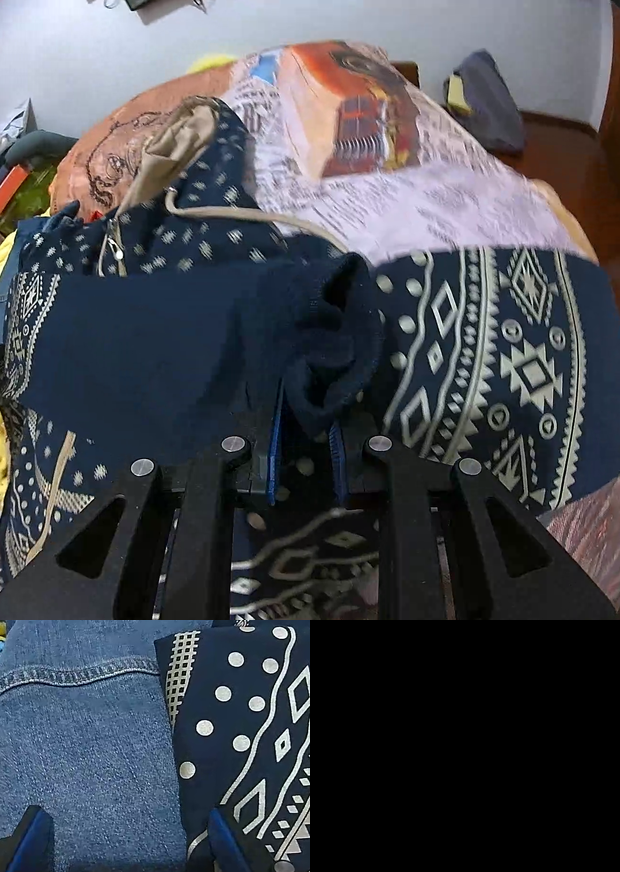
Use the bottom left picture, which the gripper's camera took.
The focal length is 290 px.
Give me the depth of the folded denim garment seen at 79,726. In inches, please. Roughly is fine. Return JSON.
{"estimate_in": 5}

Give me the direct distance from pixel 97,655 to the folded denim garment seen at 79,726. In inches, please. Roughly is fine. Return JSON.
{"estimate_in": 2}

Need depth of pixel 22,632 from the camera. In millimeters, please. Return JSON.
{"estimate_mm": 169}

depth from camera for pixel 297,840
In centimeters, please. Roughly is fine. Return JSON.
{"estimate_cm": 11}

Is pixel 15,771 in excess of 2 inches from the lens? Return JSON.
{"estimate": true}

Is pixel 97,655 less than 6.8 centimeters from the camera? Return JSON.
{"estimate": false}

